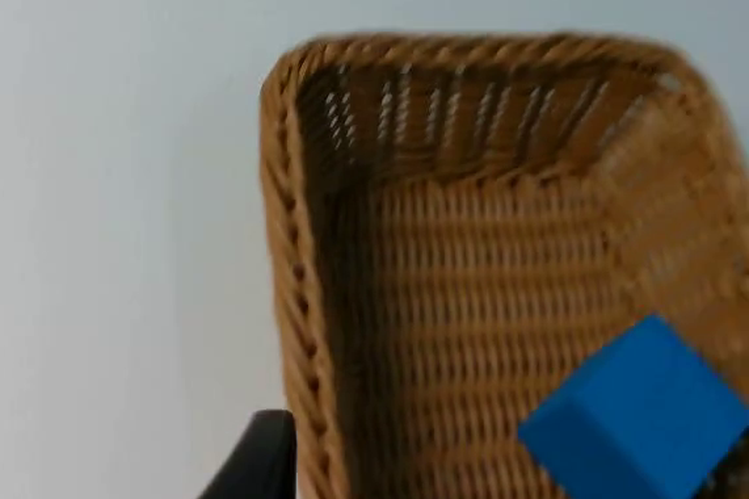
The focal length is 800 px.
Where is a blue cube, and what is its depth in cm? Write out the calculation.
Pixel: (634, 431)
Opposite edges: (569, 495), (706, 363)
Size in the image = sqrt((706 - 569)**2 + (495 - 363)**2) = 190 px
Actual size ~ 7.2 cm
Depth = focal length * actual size / size in the image = 800 * 7.2 / 190 = 30.3 cm
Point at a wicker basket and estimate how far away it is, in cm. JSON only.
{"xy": [484, 201], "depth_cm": 37.3}
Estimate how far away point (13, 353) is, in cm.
30.9
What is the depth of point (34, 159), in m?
0.344
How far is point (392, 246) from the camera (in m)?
0.354
